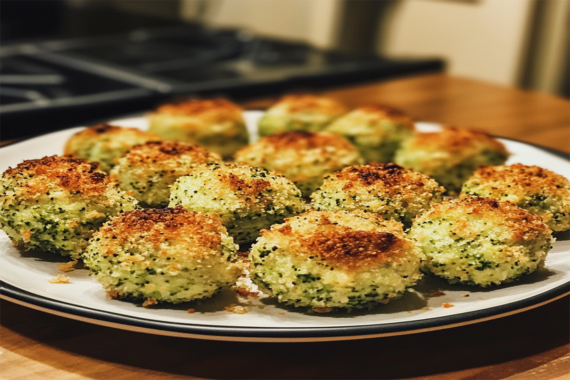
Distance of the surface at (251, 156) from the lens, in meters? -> Somewhere near 0.403 meters.
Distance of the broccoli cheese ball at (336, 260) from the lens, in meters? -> Somewhere near 0.297 meters.
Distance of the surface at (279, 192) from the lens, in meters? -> Somewhere near 0.352 meters.
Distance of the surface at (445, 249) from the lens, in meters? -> Somewhere near 0.319 meters.
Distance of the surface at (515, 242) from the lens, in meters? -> Somewhere near 0.316 meters.
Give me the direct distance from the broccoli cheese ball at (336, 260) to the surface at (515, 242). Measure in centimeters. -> About 5.6 centimeters, straight-line.
